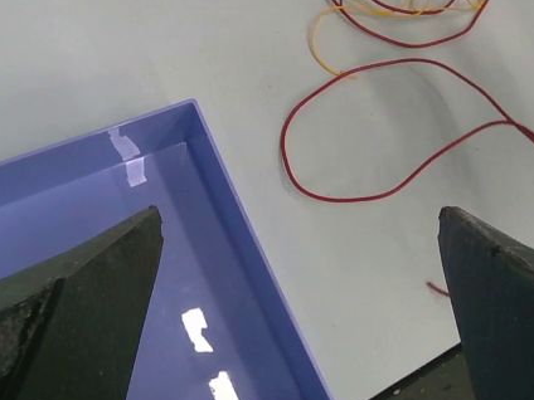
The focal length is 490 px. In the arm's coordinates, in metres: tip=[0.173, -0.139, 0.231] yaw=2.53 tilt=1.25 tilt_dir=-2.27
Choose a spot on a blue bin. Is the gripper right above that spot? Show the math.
Blue bin: at (226, 385)
Going straight down, the gripper lands at: (219, 289)
Offset right in the image ≈ 0.008 m
Offset up in the image ≈ -0.064 m
Image right, in the arm's axes = (cos(yaw), sin(yaw)) = (cos(2.53), sin(2.53)) = (-0.819, 0.574)
Image up, in the arm's axes = (-sin(yaw), cos(yaw)) = (-0.574, -0.819)
Move = offset right * image right + offset up * image up = 0.008 * (-0.819, 0.574) + (-0.064) * (-0.574, -0.819) = (0.030, 0.057) m
New position = tip + move = (0.173, -0.139) + (0.030, 0.057) = (0.203, -0.082) m
Distance to move = sqrt(0.030^2 + 0.057^2) = 0.064 m
Lined up (within 0.02 m)? 0.064 >= 0.02, so no
